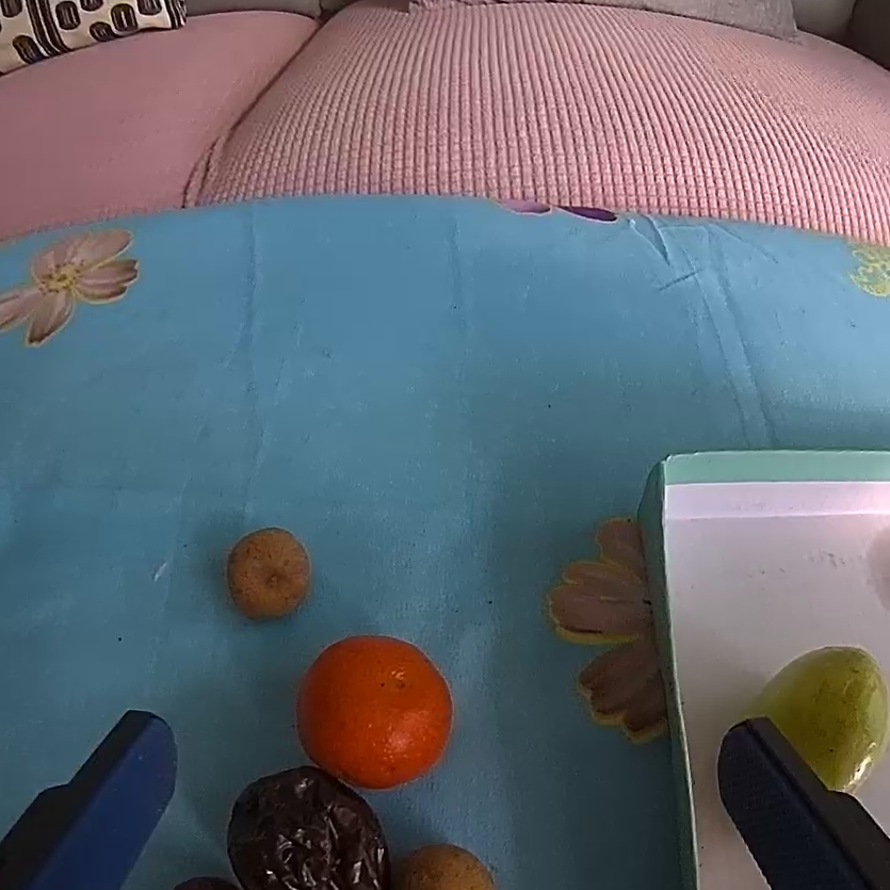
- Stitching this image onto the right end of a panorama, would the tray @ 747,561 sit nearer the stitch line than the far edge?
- no
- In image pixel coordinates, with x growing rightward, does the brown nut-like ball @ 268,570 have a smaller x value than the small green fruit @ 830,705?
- yes
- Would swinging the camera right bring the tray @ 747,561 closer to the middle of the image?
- yes
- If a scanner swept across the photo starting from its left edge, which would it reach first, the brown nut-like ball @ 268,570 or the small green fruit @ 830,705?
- the brown nut-like ball
